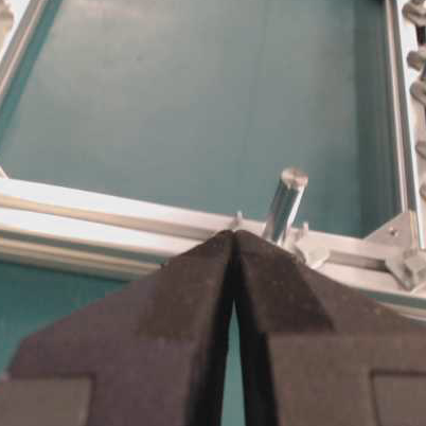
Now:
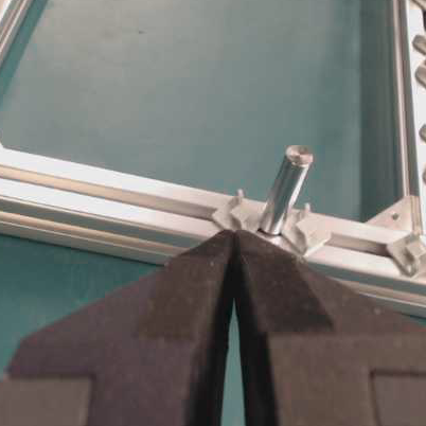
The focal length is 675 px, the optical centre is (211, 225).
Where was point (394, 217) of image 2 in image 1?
[392, 233]
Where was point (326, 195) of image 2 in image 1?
[324, 214]
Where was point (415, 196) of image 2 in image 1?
[413, 211]
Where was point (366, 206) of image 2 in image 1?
[364, 223]
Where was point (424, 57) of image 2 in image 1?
[418, 73]
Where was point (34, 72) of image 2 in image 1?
[36, 103]
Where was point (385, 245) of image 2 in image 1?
[384, 260]
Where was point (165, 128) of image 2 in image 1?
[165, 153]
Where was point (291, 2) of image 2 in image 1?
[287, 24]
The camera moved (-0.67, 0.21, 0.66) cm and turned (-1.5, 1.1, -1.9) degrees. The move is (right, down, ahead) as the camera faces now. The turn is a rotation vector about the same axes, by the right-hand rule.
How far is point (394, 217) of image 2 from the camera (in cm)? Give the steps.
Match in image 1: (392, 233)
Lens distortion: small
With the camera's turn undone = (392, 233) rotated by (1.5, -1.1, 1.9) degrees = (378, 221)
Shift in x = 378 - 394 = -16 px
Pixels from centre = 378 - 211 = 167 px
Depth = (focal length * move right - pixels from centre * move ahead) / shift = (675 * (-0.67) - 167 * 0.66) / (-16) = (-452.25 - 110.22) / (-16) = -562.47 / (-16) = 35.2 cm
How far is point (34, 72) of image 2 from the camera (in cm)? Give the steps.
Match in image 1: (36, 103)
Lens distortion: small
With the camera's turn undone = (36, 103) rotated by (1.5, -1.1, 1.9) degrees = (26, 78)
Shift in x = 26 - 34 = -8 px, too small to triangulate
Depth ≈ 39.7 cm
